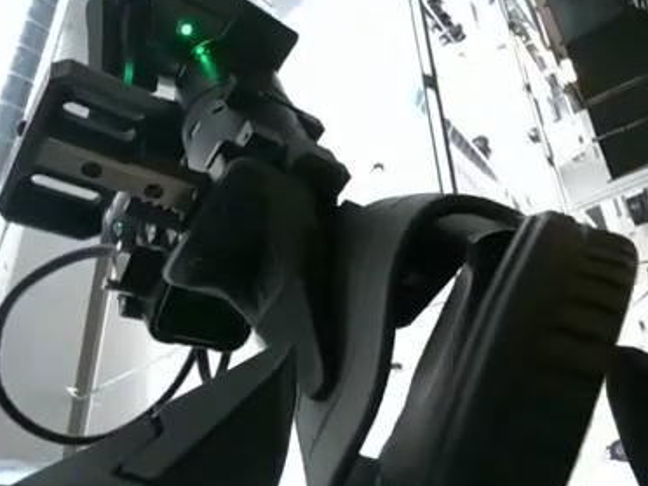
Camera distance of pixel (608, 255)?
Maybe 8.5 cm.

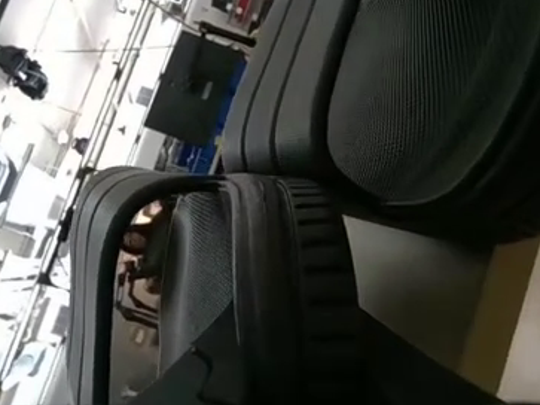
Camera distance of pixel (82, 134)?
Maybe 447.4 cm.

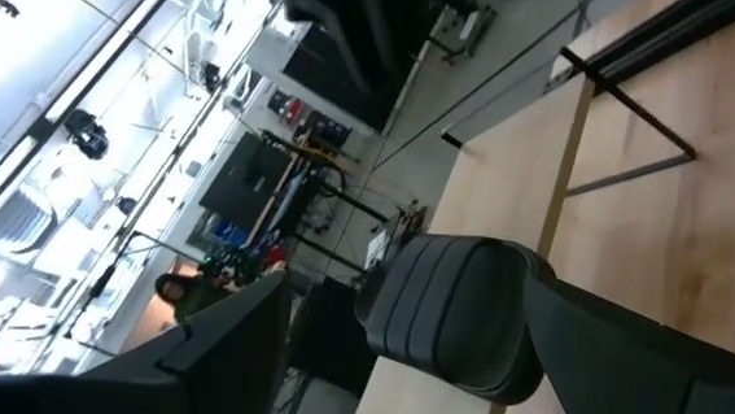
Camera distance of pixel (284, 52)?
Maybe 480.0 cm.

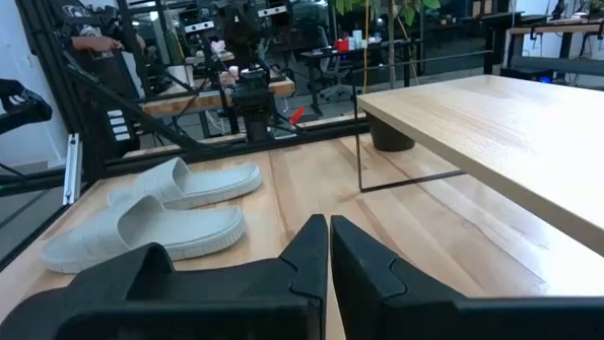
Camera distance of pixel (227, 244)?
Maybe 40.3 cm.

